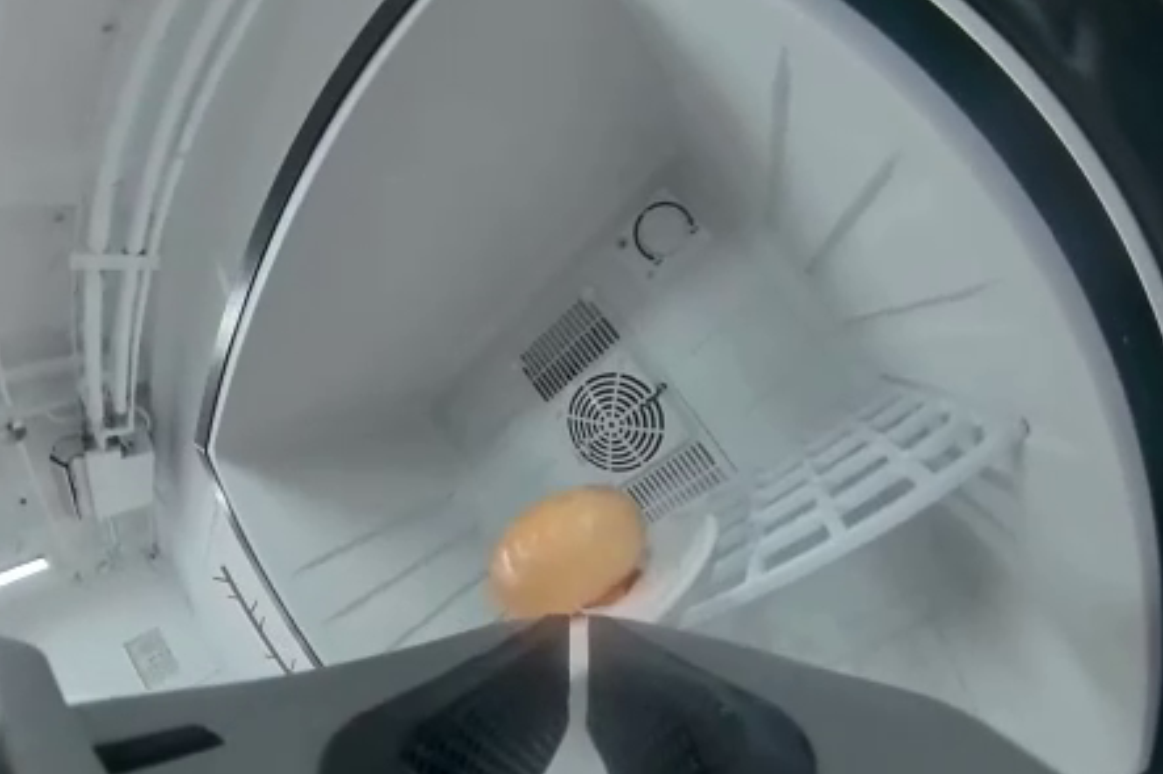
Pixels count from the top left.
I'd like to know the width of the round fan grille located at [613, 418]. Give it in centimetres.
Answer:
To grasp the round fan grille located at [613, 418], the gripper must open about 7.9 centimetres.
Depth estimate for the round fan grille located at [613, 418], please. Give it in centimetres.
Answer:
Measured from the camera, the round fan grille located at [613, 418] is 31.7 centimetres away.
